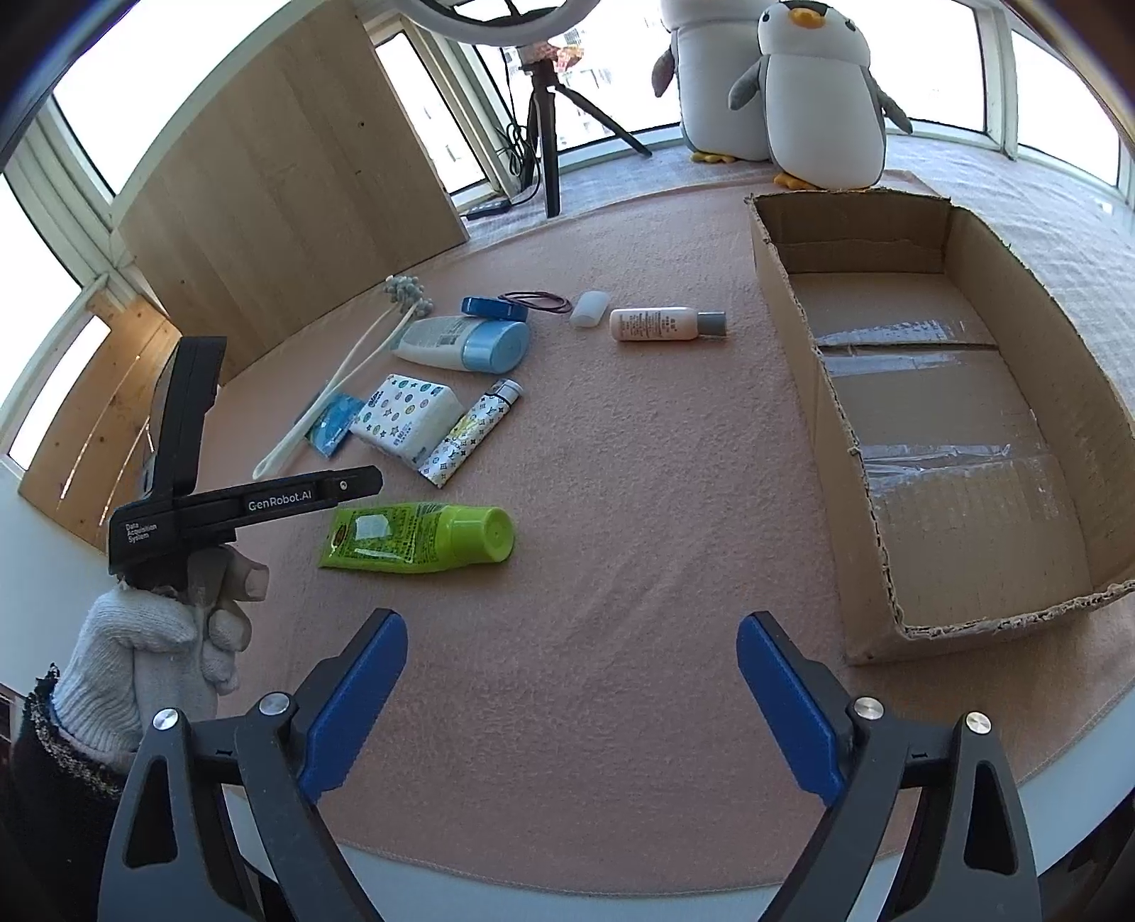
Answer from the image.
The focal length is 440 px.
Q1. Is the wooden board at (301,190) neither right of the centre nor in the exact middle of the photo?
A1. yes

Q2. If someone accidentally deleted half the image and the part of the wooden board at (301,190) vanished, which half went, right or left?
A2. left

